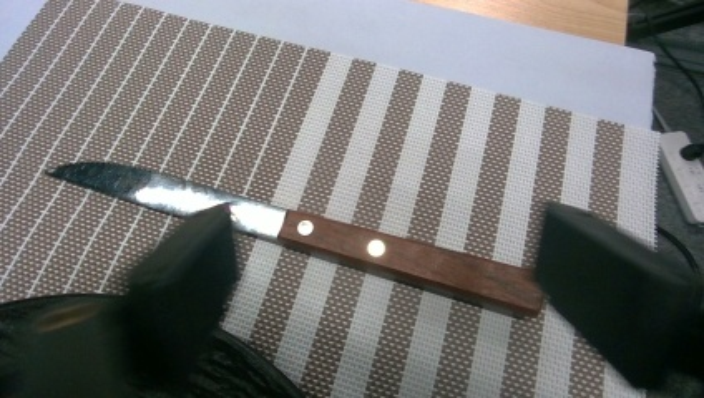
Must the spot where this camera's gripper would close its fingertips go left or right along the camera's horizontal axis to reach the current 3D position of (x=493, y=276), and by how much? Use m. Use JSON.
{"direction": "right", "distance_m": 0.041}

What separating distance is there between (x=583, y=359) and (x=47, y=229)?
212 millimetres

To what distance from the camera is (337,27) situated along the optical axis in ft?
0.58

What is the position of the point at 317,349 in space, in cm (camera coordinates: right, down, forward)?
(-1.2, 5.4, 12.9)

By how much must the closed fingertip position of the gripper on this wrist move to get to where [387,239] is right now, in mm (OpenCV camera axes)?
(4, 8, 19)

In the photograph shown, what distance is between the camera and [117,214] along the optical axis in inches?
5.80

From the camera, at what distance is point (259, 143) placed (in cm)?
15.7

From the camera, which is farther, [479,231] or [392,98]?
[392,98]

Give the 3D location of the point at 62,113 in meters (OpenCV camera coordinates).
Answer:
(-0.132, -0.039, 0.163)

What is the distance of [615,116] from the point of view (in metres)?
0.16

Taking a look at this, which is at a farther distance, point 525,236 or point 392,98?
point 392,98

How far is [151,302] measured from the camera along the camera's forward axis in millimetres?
60

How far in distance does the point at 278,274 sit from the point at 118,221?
7.0 centimetres

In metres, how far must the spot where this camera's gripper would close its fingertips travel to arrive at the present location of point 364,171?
0.04

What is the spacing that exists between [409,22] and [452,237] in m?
0.11

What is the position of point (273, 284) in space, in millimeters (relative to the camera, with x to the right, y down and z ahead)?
(-30, 33, 137)

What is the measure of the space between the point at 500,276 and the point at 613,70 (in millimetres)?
119

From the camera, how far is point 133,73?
17.0 centimetres

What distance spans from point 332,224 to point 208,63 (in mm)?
103

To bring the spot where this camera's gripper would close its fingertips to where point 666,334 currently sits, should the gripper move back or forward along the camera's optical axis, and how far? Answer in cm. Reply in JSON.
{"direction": "back", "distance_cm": 5.3}

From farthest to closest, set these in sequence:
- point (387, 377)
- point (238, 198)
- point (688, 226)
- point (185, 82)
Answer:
point (688, 226)
point (185, 82)
point (238, 198)
point (387, 377)

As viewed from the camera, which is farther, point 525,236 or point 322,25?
point 322,25

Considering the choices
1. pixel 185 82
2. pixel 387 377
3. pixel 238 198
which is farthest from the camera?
pixel 185 82

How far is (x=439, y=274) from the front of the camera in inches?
5.03

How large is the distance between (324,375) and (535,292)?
3.11 inches

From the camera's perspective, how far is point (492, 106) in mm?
161

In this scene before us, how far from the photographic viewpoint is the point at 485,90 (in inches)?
6.46
